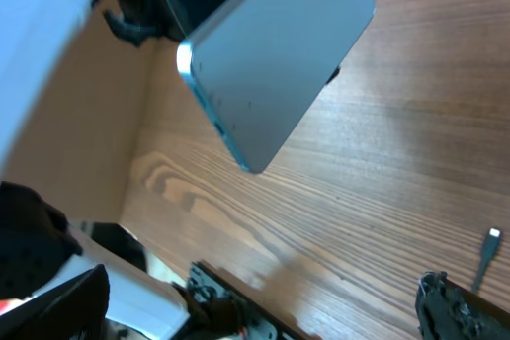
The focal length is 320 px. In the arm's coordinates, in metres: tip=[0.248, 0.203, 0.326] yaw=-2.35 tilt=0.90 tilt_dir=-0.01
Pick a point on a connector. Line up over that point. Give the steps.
Connector: at (489, 242)
Where the gripper would land: (469, 240)
Error right in the picture ≈ 0.018 m
Error up in the picture ≈ -0.001 m
Picture right, in the arm's axes = (cos(yaw), sin(yaw)) = (cos(-2.35), sin(-2.35)) = (-0.703, -0.711)
Picture up, in the arm's axes = (-sin(yaw), cos(yaw)) = (0.711, -0.703)
Move = error right × picture right + error up × picture up = 0.018 × (-0.703, -0.711) + (-0.001) × (0.711, -0.703) = (-0.013, -0.012) m
Goal = tip + move = (0.248, 0.203) + (-0.013, -0.012) = (0.235, 0.191) m
Length of the move = √((-0.013)² + (-0.012)²) = 0.018 m
Lined up to begin with (within 0.02 m)? 0.018 < 0.02, so yes
